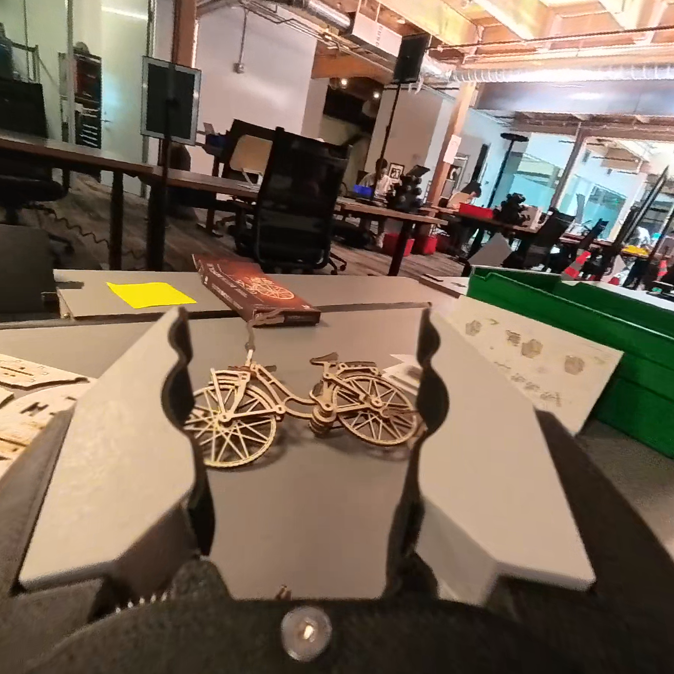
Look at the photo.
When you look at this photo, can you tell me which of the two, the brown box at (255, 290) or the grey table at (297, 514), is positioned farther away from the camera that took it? the brown box
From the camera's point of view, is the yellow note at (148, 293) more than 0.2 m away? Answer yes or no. yes
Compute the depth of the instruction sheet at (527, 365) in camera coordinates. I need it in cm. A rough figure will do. 43 cm
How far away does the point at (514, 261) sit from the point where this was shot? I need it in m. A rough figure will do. 4.68 m
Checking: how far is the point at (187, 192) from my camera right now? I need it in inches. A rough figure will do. 89 in
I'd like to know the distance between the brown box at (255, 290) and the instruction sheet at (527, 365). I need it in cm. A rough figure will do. 32 cm
